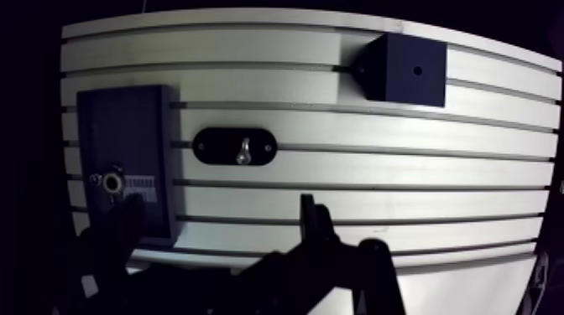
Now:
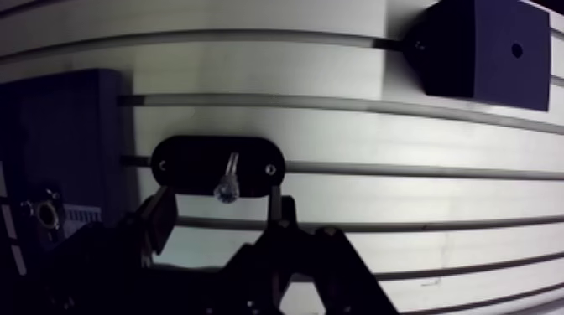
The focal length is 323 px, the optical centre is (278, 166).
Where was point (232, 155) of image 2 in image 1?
[244, 139]
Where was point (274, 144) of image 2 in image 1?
[270, 132]
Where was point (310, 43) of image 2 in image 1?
[292, 70]
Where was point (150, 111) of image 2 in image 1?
[191, 112]
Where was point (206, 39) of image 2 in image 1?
[228, 67]
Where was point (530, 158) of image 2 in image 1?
[452, 141]
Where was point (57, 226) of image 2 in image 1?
[119, 191]
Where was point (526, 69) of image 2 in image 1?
[426, 81]
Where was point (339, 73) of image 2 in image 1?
[310, 88]
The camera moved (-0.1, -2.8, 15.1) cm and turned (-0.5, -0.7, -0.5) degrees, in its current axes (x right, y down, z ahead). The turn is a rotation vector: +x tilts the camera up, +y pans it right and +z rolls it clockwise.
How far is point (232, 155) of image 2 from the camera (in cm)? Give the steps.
Match in image 1: (244, 139)
Lens distortion: small
Without the rotation = (244, 139) rotated by (0.5, 0.7, 0.5) degrees = (248, 136)
Disparity in y = 136 - 155 = -19 px
Pixels from centre = 136 - 166 = -30 px
Depth = (focal length × move down - pixels from centre × move ahead) / disparity = (323 × (-2.8) - (-30) × 15.1) / (-19) = (-904.4 - (-453)) / (-19) = -451.4 / (-19) = 23.8 cm
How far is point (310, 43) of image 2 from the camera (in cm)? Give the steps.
Match in image 1: (292, 70)
Lens distortion: too large to triangulate
Depth by eye ≈ 22.8 cm
